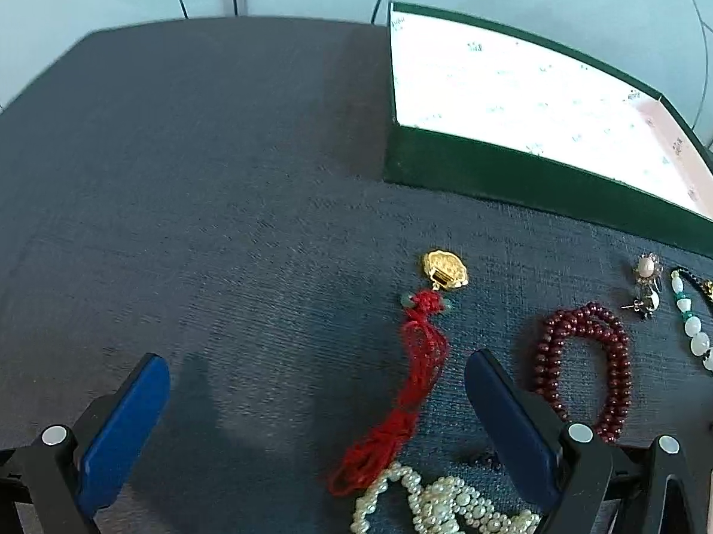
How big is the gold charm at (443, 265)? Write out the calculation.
Physical size: about 1.7 cm
Edge pixels: (441, 250), (448, 289)
Apparent size = sqrt((448 - 441)^2 + (289 - 250)^2) = 40 px
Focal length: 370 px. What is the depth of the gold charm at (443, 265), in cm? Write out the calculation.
Distance = focal length * physical size / apparent size = 370 * 1.7 / 40 = 15.7 cm
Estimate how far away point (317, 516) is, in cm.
9.6
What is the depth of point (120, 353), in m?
0.12
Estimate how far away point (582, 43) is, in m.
0.29
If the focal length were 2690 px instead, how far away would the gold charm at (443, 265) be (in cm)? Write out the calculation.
Distance = focal length * physical size / apparent size = 2690 * 1.7 / 40 = 114.3 cm
